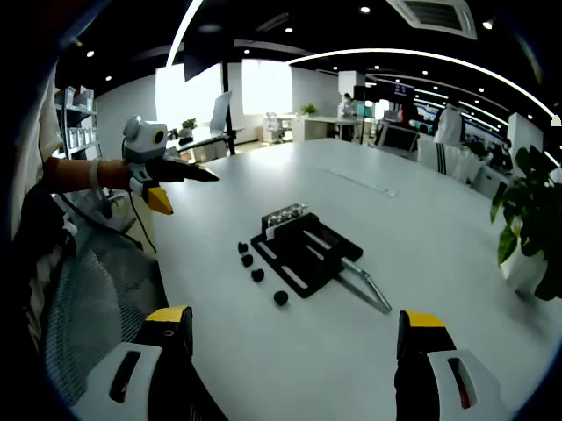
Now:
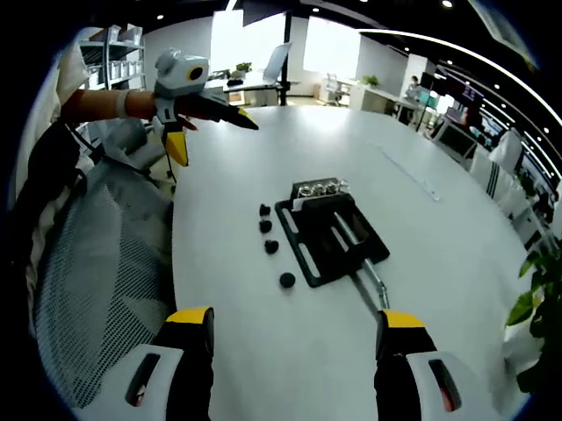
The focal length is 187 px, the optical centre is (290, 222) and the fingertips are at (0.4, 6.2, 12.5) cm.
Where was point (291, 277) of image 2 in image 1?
[284, 294]
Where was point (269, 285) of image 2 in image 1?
[265, 307]
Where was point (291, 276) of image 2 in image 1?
[283, 294]
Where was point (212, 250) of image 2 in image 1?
[206, 292]
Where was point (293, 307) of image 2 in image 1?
[291, 319]
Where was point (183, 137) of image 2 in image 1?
[163, 190]
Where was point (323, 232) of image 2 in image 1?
[299, 251]
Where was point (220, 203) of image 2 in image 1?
[202, 251]
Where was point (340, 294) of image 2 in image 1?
[330, 296]
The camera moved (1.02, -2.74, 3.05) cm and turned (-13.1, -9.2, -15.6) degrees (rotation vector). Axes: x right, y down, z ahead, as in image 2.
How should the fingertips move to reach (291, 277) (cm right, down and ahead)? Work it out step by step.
In image 1: (284, 294)
Lens distortion: small
Corrected for the turn = (284, 294) rotated by (13.1, 9.2, 15.6) degrees = (301, 249)
Disparity in y = 249 − 277 = -28 px
Pixels from centre = 249 − 222 = 27 px
Depth = (focal length × move down − pixels from centre × move ahead) / disparity = (187 × (-2.74) − 27 × 3.05) / (-28) = (-512.38 − 82.35) / (-28) = -594.73 / (-28) = 21.2 cm
Right of the camera ≈ 0.1 cm
Down from the camera ≈ 6.5 cm
Offset = (right, down, depth) − fingertips = (0.1, 6.5, 21.2) − (0.4, 6.2, 12.5) = (-0.3, 0.3, 8.7) cm
Between the fingers? no
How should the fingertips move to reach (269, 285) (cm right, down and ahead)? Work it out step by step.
In image 1: (265, 307)
Lens distortion: too large to triangulate
Depth ≈ 21.8 cm
Right of the camera ≈ -2.6 cm
Down from the camera ≈ 7.7 cm
Offset = (right, down, depth) − fingertips = (-2.6, 7.7, 21.8) − (0.4, 6.2, 12.5) = (-3.0, 1.5, 9.3) cm
Between the fingers? no
